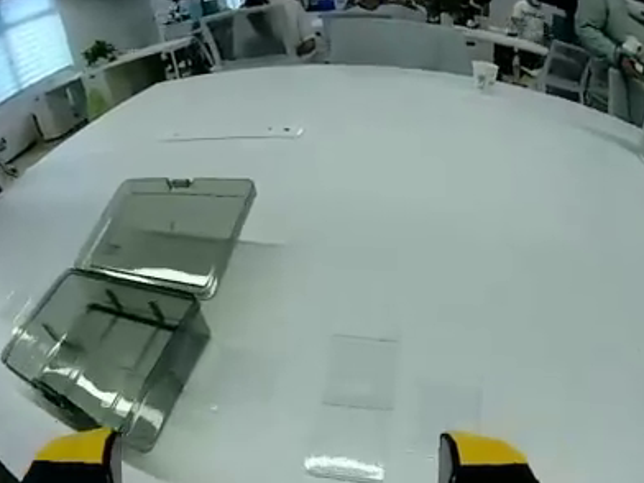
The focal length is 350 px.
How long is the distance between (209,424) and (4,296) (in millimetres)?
360

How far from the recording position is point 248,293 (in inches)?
11.78

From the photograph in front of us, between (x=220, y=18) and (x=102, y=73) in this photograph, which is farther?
(x=102, y=73)

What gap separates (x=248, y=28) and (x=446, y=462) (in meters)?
1.930

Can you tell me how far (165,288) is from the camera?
0.244 metres

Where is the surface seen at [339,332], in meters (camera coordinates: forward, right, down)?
(0.264, 0.014, 0.071)

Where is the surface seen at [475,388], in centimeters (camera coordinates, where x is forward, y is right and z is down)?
(21.9, 11.6, 10.2)

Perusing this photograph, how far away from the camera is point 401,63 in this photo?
3.321 ft

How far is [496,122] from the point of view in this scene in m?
0.625

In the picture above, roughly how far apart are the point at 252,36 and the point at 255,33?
0.029 m

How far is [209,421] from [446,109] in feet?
2.311

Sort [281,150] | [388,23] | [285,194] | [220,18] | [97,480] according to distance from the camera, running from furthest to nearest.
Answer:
[220,18]
[388,23]
[281,150]
[285,194]
[97,480]

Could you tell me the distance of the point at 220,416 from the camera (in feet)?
0.689

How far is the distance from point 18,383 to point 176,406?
0.184 m

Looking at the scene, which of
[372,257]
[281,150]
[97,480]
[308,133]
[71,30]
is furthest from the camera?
[71,30]

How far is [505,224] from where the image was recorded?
0.363 metres

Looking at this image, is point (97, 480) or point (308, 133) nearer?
point (97, 480)

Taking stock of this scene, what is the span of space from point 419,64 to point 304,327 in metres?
1.035

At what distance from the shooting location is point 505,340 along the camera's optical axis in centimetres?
24.7

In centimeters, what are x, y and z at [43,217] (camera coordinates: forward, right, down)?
(45.2, -46.9, -5.7)

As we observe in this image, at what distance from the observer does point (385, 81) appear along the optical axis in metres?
0.853

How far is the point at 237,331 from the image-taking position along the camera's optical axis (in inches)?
10.53

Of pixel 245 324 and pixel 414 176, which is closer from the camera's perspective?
pixel 245 324
